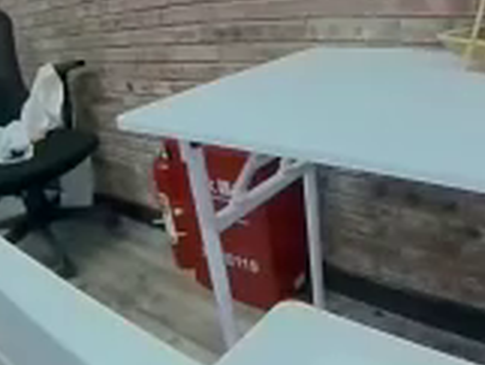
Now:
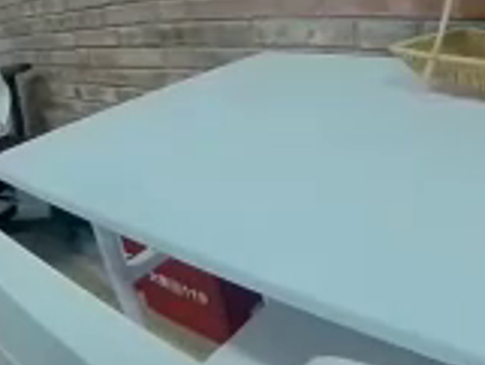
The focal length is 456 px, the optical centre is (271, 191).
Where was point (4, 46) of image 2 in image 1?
[54, 45]
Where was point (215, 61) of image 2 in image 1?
[269, 55]
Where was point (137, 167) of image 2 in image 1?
[259, 116]
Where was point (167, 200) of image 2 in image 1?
[298, 131]
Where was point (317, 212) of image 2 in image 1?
[412, 134]
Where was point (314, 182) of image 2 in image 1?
[402, 120]
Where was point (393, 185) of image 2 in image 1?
[458, 120]
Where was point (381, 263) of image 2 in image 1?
[464, 154]
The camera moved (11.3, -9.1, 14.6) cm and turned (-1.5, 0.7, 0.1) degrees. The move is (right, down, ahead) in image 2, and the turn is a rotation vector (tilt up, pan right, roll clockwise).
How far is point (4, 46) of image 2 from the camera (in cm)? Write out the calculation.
In image 1: (54, 45)
Lens distortion: too large to triangulate
Depth by eye ≈ 168.4 cm
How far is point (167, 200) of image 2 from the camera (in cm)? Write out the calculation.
In image 1: (298, 131)
Lens distortion: small
Without the rotation = (298, 131) rotated by (1.5, -0.7, -0.1) degrees = (292, 119)
Parallax in x = 292 − 167 = 125 px
Pixels from centre = 292 − 271 = 21 px
Depth = (focal length × move right − pixels from centre × move ahead) / parallax = (456 × 11.3 − 21 × 14.6) / 125 = (5152.8 − 306.6) / 125 = 4846.2 / 125 = 38.8 cm
